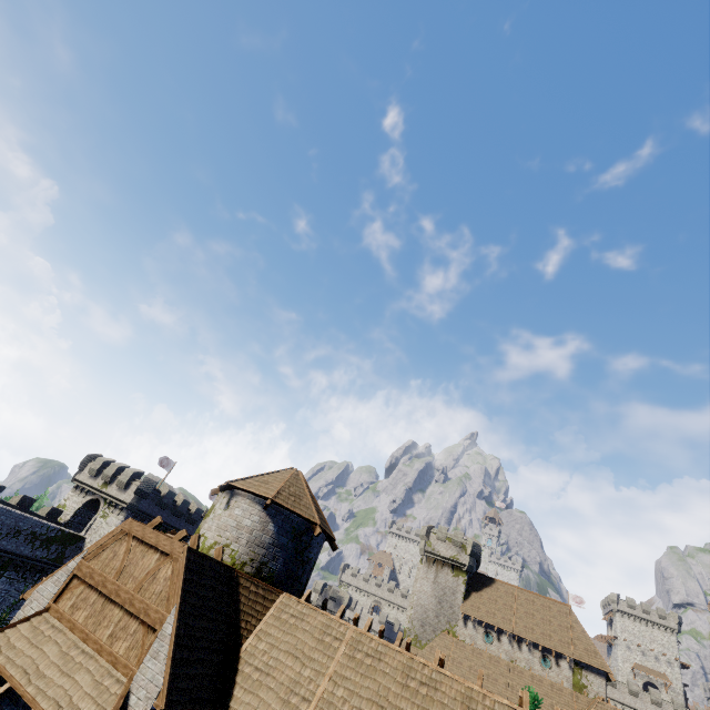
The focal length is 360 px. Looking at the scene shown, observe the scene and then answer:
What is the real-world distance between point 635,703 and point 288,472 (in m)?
83.0

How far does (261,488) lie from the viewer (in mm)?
15812

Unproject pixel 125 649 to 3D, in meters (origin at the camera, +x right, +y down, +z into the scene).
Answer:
(-6.34, 8.15, 9.83)

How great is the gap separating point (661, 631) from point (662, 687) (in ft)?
29.8

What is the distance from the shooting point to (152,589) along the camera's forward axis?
10.7 metres

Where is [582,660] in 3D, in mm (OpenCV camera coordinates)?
(24483, 32823, 38125)

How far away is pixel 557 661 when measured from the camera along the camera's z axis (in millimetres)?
38938

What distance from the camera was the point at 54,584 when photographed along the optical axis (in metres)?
11.6

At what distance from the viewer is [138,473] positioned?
121 feet

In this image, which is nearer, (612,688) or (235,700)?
(235,700)

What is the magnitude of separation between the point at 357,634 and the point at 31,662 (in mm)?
9367

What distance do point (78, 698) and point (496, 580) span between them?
168 ft

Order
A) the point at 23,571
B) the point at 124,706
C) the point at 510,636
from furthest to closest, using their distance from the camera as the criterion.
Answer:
the point at 510,636 → the point at 23,571 → the point at 124,706

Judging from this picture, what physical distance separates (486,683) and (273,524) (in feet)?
128

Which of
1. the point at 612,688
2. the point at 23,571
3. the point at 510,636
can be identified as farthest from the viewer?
the point at 612,688

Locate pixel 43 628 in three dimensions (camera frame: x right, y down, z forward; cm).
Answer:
(-927, 815, 1058)

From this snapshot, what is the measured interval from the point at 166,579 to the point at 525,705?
36.7 feet

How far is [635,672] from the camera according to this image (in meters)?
68.8

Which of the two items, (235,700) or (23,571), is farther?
(23,571)

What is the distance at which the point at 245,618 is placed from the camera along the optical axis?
12.5 metres

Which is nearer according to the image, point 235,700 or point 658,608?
point 235,700

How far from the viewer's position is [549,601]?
44500 mm

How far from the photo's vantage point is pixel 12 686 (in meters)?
9.17
